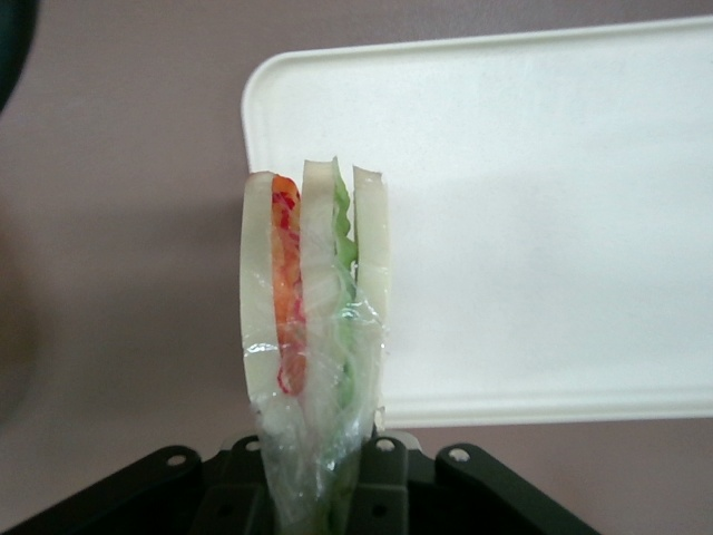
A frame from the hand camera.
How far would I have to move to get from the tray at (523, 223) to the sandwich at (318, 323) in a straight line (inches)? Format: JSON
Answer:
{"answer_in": 8.0}
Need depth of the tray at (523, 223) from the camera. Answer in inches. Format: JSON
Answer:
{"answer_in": 11.5}
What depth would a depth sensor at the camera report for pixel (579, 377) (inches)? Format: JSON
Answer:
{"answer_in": 12.9}
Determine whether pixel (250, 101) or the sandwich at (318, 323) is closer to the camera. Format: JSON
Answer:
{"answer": "sandwich at (318, 323)"}
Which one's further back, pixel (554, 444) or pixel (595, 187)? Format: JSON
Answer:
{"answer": "pixel (554, 444)"}
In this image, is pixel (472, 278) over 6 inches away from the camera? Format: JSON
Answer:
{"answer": true}
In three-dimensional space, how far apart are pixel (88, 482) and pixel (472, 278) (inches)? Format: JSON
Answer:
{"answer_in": 14.9}
